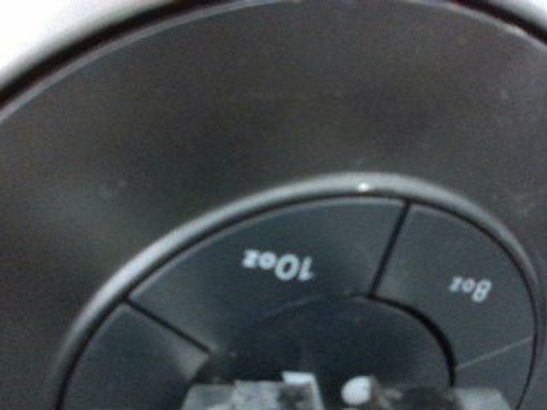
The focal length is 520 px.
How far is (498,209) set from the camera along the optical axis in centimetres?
6.4

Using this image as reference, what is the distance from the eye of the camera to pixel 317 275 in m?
0.060

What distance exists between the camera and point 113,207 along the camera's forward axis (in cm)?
5.1

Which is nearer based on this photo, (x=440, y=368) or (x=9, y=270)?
(x=9, y=270)

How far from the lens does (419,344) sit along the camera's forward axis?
0.070 m

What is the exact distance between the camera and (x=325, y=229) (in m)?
0.058

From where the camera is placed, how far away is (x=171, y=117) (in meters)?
0.049

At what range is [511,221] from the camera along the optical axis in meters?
0.065

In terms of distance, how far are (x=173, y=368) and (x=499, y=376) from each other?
0.048 m

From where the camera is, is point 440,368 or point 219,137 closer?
point 219,137

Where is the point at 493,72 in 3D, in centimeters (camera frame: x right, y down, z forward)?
(2.2, -1.4, 5.6)

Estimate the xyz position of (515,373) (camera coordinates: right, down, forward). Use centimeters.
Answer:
(3.4, 2.5, 7.8)

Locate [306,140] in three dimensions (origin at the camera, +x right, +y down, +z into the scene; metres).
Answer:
(0.003, -0.007, 0.054)

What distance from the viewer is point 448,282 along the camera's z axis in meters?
0.066

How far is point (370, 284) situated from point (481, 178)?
0.71 inches

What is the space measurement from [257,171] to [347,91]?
1.2cm

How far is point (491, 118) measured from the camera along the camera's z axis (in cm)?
5.8

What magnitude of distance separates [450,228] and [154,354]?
0.037m

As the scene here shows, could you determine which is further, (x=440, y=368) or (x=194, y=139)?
(x=440, y=368)

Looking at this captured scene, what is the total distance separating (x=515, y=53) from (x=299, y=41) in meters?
0.024

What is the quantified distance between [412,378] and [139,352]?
38 millimetres
